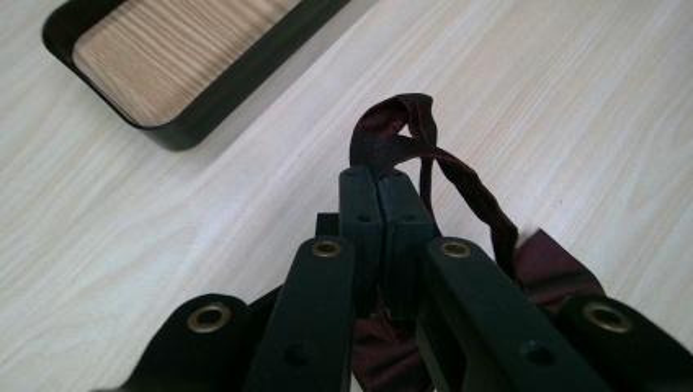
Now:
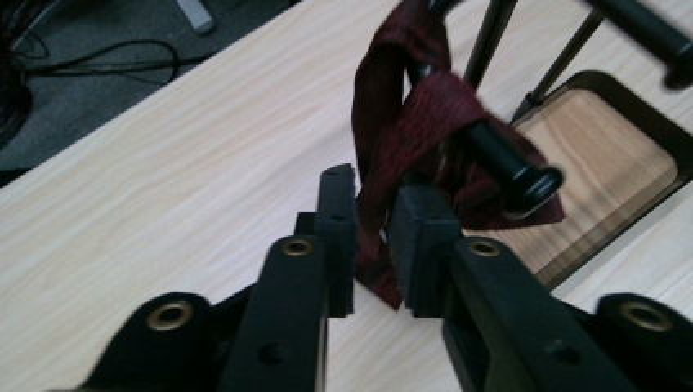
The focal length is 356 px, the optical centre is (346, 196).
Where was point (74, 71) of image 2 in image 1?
out of view
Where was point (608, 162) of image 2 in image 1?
out of view
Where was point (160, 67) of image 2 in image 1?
out of view
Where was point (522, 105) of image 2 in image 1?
out of view
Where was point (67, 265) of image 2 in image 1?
out of view
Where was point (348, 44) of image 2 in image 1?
out of view
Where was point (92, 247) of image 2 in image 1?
out of view
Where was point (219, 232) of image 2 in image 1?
out of view
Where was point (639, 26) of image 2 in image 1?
moved
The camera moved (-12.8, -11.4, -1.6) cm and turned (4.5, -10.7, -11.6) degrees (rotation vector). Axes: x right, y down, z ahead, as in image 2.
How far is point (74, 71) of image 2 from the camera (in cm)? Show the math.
Match in image 1: out of view, so can't triangulate
Depth ≈ 120.3 cm
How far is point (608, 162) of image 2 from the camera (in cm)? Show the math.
Match in image 1: out of view, so can't triangulate
Depth ≈ 25.1 cm
